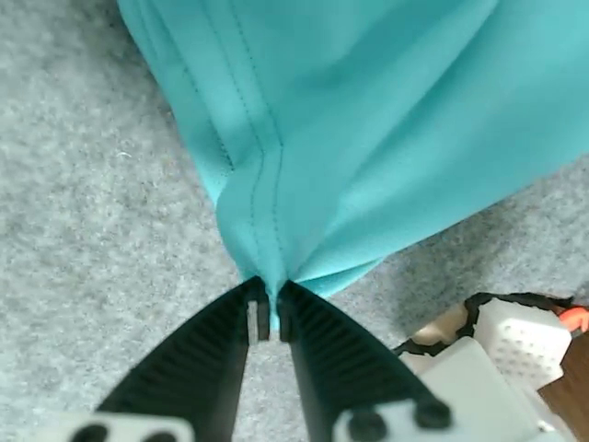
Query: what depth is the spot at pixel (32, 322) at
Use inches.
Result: approximately 6.6 inches
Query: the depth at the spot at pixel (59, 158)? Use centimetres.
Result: approximately 13.3 centimetres
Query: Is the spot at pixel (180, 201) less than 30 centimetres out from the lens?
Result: yes
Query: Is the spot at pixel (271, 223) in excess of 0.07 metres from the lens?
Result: yes
